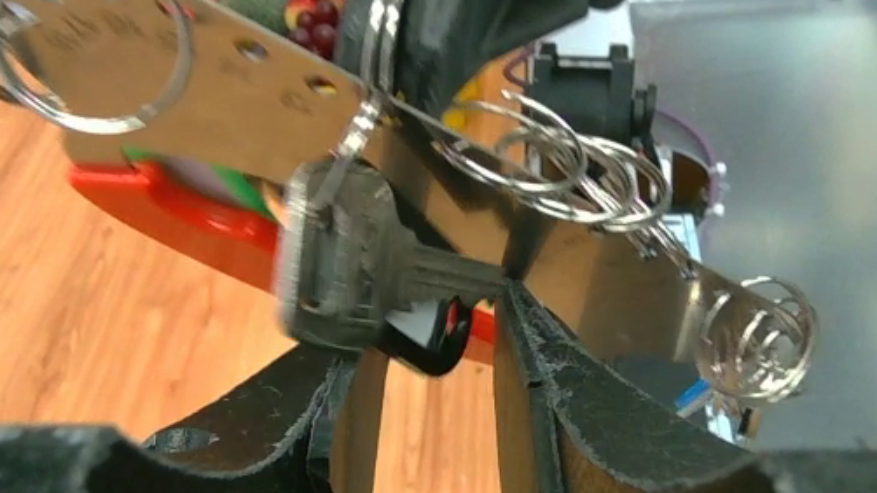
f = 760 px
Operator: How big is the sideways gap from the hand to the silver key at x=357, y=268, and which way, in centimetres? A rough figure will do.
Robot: 1 cm to the left
